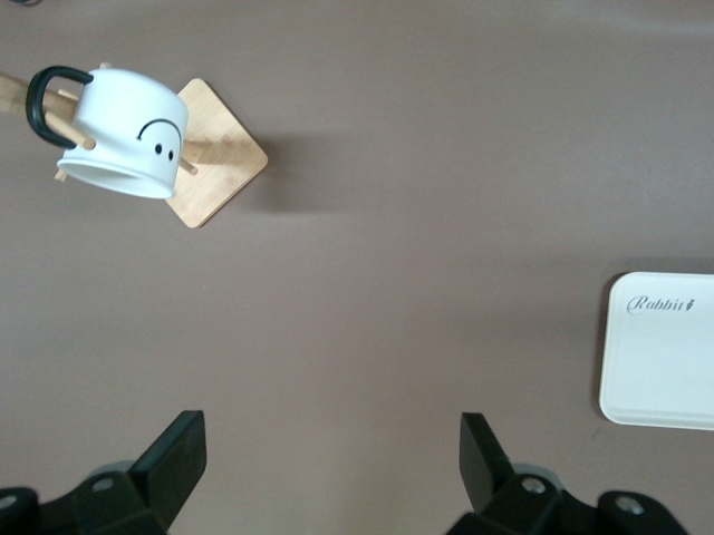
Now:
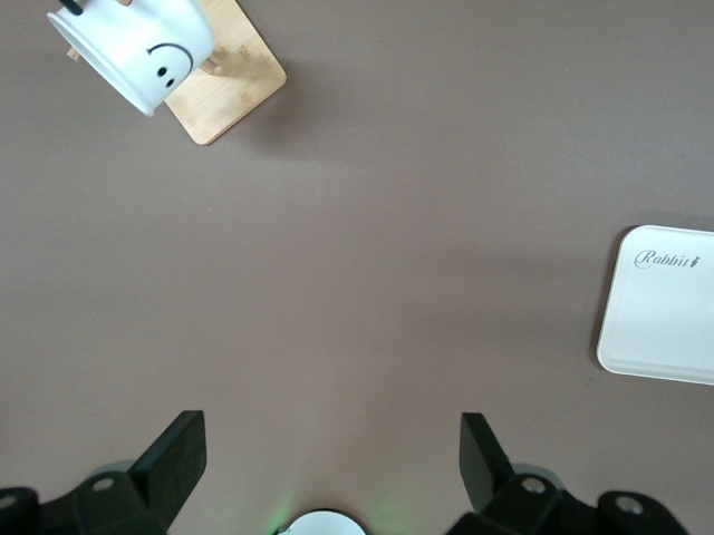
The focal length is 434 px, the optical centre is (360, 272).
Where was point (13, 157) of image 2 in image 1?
[24, 252]
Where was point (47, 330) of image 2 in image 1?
[59, 411]
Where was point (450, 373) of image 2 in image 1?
[451, 433]
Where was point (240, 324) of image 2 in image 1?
[240, 395]
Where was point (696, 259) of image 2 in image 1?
[691, 301]
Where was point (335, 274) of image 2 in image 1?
[328, 341]
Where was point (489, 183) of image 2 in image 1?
[471, 242]
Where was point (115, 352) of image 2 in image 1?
[123, 429]
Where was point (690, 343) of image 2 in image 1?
[697, 388]
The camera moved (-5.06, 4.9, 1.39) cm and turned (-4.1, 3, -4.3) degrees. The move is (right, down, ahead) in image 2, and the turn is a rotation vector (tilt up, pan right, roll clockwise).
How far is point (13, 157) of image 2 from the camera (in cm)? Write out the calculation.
Same point in image 1: (24, 252)
Lens distortion: small
With the camera's turn undone = (24, 252) rotated by (4.1, -3, 4.3) degrees = (-13, 192)
Shift in y = 192 - 157 = 35 px
Pixels from centre = 192 - 272 = -80 px
Depth = (focal length × move down - pixels from centre × move ahead) / shift = (434 × 4.9 - (-80) × 1.39) / 35 = (2126.6 - (-111.2)) / 35 = 2237.8 / 35 = 63.9 cm
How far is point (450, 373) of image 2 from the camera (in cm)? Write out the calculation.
Same point in image 1: (451, 433)
Lens distortion: small
With the camera's turn undone = (451, 433) rotated by (4.1, -3, 4.3) degrees = (415, 403)
Shift in x = 415 - 450 = -35 px
Pixels from centre = 415 - 360 = 55 px
Depth = (focal length × move right - pixels from centre × move ahead) / shift = (434 × (-5.06) - 55 × 1.39) / (-35) = (-2196.04 - 76.45) / (-35) = -2272.49 / (-35) = 64.9 cm
